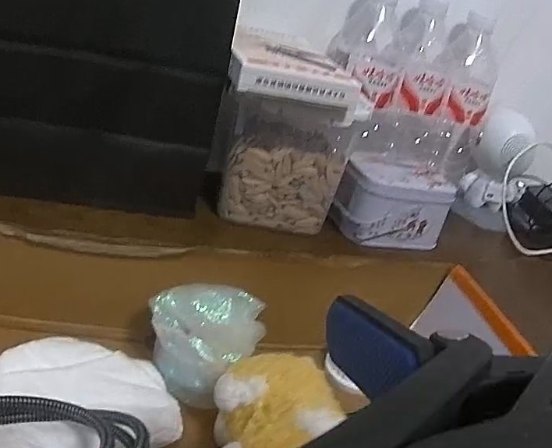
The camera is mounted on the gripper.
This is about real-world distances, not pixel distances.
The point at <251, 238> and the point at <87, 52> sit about 205 mm from each other.
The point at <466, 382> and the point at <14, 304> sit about 281 mm from each other.
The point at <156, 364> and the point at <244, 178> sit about 218 mm from each other.
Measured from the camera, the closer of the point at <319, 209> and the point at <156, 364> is the point at <156, 364>.
